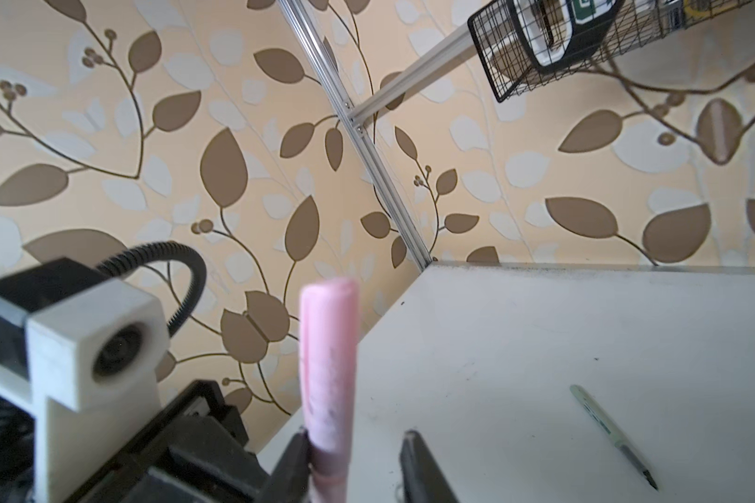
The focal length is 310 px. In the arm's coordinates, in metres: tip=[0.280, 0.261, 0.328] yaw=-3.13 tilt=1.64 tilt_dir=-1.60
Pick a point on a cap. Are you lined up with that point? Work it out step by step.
Cap: at (329, 368)
Spot straight below the gripper: (354, 452)
Offset right in the picture ≈ 0.013 m, ignoring height (the point only appears left of the landing spot because of the viewpoint)
Offset up in the picture ≈ -0.006 m, ignoring height (the point only appears above the landing spot because of the viewpoint)
Picture right, in the arm's axes = (cos(yaw), sin(yaw)) = (cos(-3.13), sin(-3.13)) = (-1.000, -0.012)
Picture up, in the arm's axes = (-sin(yaw), cos(yaw)) = (0.012, -1.000)
Move = offset right × picture right + offset up × picture up = 0.013 × (-1.000, -0.012) + (-0.006) × (0.012, -1.000) = (-0.013, 0.006) m
New position = tip + move = (0.280, 0.261) + (-0.013, 0.006) = (0.267, 0.267) m
Distance to move = √((-0.013)² + 0.006²) = 0.014 m
Lined up (within 0.02 m)? 0.014 < 0.02, so yes
